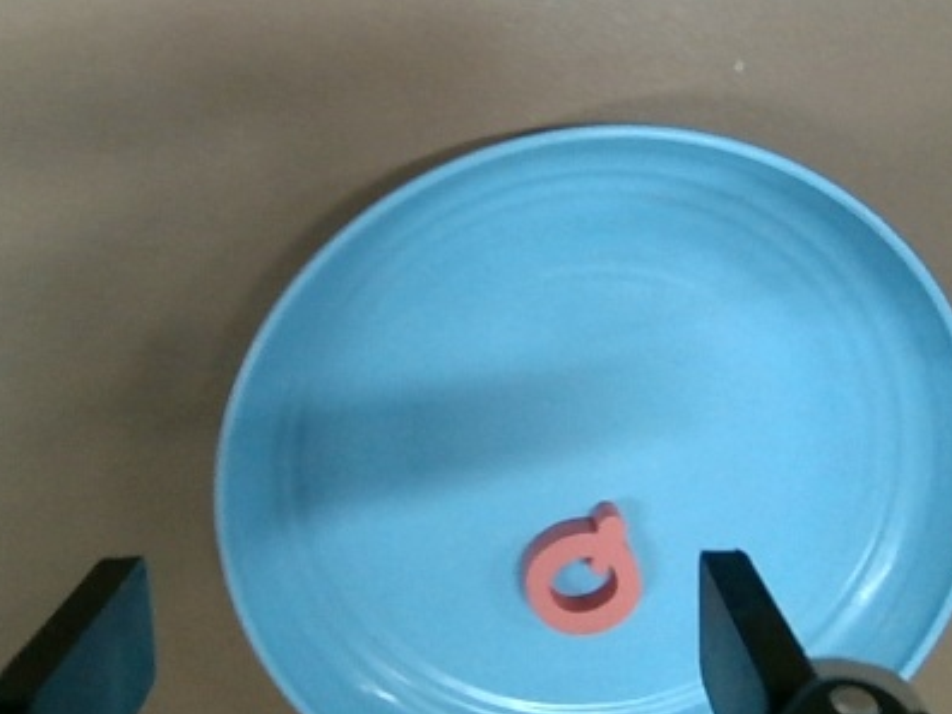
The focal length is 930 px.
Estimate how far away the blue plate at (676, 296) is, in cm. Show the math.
Physical size ≈ 19.4 cm
Edge pixels: (253, 642), (934, 284)
Size in the image = √((934 - 253)² + (642 - 284)²) = 769 px
Depth = focal length · physical size / size in the image = 930 · 19.4 / 769 = 23.5 cm
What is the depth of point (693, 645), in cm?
26.5
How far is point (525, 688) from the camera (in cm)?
26.6
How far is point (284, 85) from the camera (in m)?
0.23
